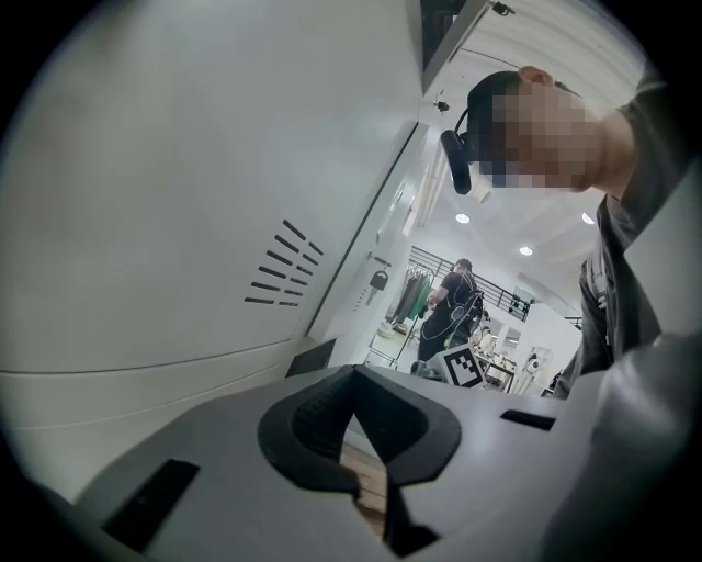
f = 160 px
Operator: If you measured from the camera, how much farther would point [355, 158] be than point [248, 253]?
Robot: 1.9 inches
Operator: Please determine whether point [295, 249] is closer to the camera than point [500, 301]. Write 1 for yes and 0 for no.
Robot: 1
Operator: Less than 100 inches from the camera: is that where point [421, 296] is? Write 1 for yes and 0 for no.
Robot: 1
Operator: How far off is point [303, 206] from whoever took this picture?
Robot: 4.2 inches
